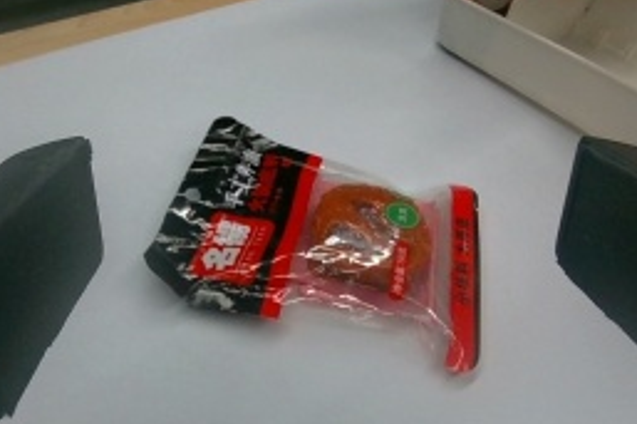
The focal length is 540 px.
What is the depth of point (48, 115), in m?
0.333
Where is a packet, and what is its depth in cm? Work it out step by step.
Pixel: (288, 229)
Endpoints: (173, 200), (477, 290)
Size in pixels = sqrt((477 - 173)^2 + (290 - 200)^2) = 317 px
True size ≈ 15.4 cm
Distance from the camera = focal length * true size / size in pixels = 540 * 15.4 / 317 = 26.2 cm
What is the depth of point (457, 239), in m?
0.275
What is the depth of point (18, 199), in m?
0.072
